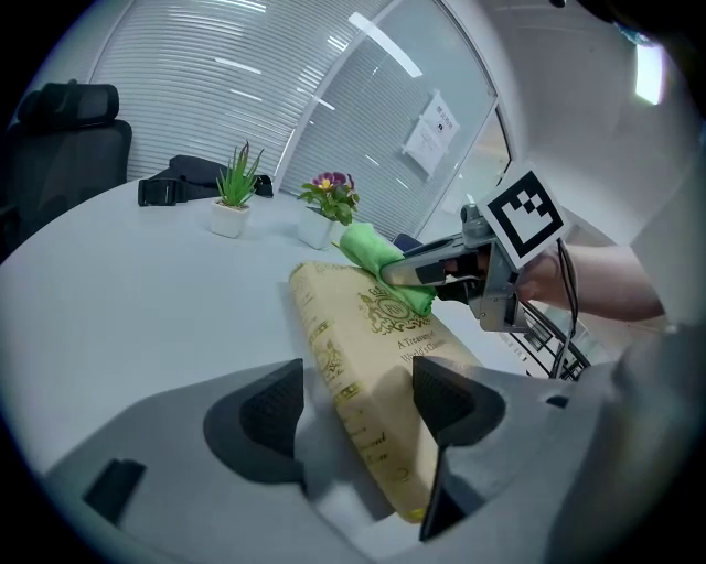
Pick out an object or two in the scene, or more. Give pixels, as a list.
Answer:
- notice (431, 130)

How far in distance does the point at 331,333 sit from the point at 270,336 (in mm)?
56

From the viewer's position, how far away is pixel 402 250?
3.254 ft

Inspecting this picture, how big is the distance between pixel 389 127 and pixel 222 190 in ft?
2.98

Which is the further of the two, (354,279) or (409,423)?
(354,279)

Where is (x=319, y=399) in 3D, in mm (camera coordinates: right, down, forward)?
(-26, 86, 102)

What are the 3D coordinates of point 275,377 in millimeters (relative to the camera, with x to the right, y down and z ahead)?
(-34, 41, 60)

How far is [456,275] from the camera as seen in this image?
0.15 meters

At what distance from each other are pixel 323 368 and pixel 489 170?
7.459 ft

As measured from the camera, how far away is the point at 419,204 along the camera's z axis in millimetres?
1110

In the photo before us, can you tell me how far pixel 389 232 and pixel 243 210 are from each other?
41.61 inches

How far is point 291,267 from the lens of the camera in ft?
0.76

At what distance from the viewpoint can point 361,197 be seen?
0.89m

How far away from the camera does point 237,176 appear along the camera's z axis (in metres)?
0.18

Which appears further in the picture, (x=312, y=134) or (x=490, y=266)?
(x=312, y=134)

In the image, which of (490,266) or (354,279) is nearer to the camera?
(490,266)

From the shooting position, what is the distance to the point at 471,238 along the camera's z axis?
0.13 m

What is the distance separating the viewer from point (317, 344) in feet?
0.38
